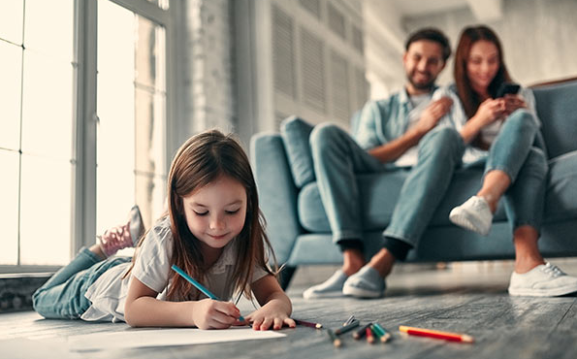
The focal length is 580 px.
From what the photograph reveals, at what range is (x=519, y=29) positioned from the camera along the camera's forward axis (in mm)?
6070

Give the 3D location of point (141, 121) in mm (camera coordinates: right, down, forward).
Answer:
(-705, -276, 2794)

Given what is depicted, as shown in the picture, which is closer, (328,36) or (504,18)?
(328,36)

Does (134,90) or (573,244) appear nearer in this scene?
(573,244)

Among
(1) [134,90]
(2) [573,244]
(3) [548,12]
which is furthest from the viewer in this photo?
(3) [548,12]

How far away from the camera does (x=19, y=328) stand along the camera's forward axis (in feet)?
4.45

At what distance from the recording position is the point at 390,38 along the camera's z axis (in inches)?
250

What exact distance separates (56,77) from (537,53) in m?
5.09

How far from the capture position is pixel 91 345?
933mm

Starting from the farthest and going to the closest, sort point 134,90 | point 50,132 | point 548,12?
point 548,12 → point 134,90 → point 50,132

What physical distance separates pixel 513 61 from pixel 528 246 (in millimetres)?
4829

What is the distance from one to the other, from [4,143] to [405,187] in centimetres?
142

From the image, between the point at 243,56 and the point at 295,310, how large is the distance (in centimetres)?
214

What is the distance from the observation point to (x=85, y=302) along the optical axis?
1.44 m

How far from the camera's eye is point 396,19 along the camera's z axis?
6.35 m

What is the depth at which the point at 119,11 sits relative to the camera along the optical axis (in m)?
2.69

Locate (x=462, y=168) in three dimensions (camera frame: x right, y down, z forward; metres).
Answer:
(0.59, -0.04, 1.98)

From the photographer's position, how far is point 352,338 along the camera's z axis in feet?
3.07

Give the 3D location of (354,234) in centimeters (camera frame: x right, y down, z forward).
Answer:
(22, 19, 198)

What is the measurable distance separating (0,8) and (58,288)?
1.17 meters

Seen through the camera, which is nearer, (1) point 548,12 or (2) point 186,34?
(2) point 186,34

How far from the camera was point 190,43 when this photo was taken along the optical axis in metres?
3.07

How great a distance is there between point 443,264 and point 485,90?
376 cm
